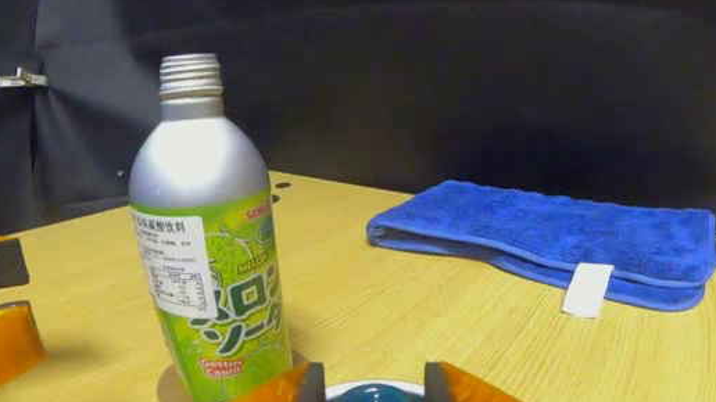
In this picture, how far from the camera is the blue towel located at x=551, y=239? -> around 38.4 centimeters
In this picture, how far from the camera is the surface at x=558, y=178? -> around 46.8 centimeters
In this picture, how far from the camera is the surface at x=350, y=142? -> around 61.8 centimeters
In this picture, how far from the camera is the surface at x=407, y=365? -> around 26.3 centimeters
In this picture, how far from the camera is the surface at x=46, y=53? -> around 75.0 centimeters
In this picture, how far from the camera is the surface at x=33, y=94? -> around 76.6 centimeters
